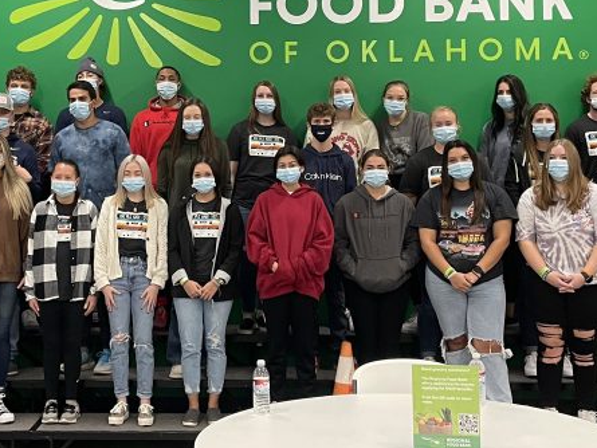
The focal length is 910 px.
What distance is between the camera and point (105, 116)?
609 centimetres

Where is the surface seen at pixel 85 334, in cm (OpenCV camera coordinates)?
(-135, 69, 575)

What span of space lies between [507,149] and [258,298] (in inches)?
77.9

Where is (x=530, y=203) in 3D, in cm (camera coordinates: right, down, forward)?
(134, -13, 541)

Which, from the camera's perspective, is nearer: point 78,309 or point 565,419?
point 565,419

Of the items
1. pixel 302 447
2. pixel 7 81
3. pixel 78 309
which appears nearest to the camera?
pixel 302 447

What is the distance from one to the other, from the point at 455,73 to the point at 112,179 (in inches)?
102

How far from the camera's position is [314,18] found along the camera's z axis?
21.6 feet

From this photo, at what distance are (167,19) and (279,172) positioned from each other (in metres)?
1.86

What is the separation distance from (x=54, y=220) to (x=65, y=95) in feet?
5.09

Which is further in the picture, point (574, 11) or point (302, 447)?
point (574, 11)

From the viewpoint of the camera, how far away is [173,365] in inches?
234

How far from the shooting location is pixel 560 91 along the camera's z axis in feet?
21.7

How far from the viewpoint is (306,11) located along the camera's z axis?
660 centimetres

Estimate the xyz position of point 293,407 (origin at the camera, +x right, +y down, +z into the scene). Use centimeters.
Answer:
(-2, 66, 338)

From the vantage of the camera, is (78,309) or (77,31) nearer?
(78,309)

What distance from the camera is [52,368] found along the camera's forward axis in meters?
5.45

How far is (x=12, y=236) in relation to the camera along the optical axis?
5345 mm

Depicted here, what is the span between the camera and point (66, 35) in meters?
6.53

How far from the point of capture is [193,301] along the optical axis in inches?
215

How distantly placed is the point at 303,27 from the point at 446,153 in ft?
5.63

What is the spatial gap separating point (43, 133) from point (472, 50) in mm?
3143

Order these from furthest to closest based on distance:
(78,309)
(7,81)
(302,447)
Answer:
1. (7,81)
2. (78,309)
3. (302,447)
